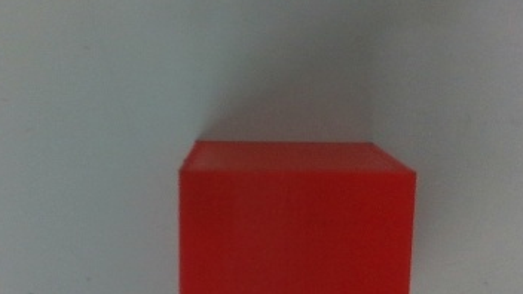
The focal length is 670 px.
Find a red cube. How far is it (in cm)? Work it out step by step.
Location: (293, 269)
Endpoints: (180, 269), (410, 269)
Size in pixels = 410 − 180 = 230 px
True size ≈ 5.0 cm
Distance = focal length × true size / size in pixels = 670 × 5.0 / 230 = 14.6 cm
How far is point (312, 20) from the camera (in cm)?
18.4
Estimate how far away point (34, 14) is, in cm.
18.5
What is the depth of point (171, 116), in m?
0.190
